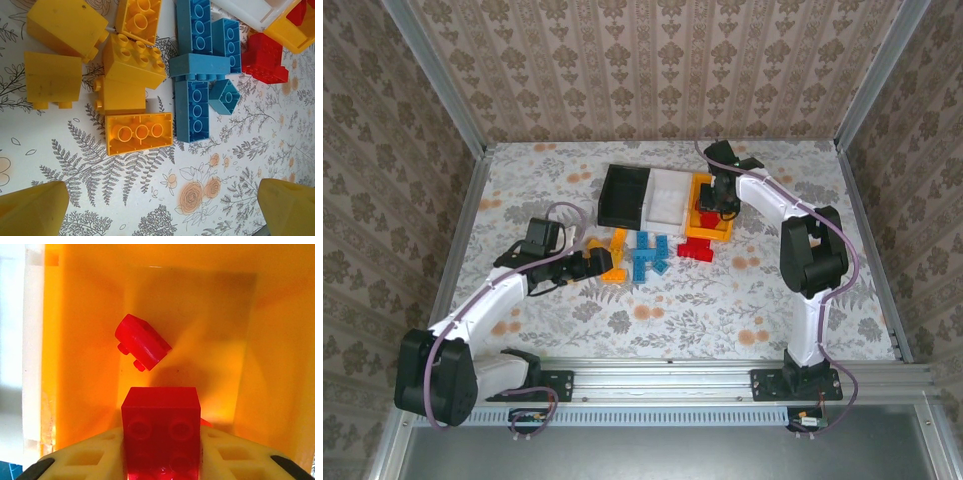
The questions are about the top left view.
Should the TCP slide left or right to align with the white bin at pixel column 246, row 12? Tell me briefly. I'd say right.
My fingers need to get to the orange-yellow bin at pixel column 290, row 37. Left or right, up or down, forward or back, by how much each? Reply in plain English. 19.3 cm to the right, 5.7 cm up and 23.9 cm forward to reach the orange-yellow bin at pixel column 290, row 37.
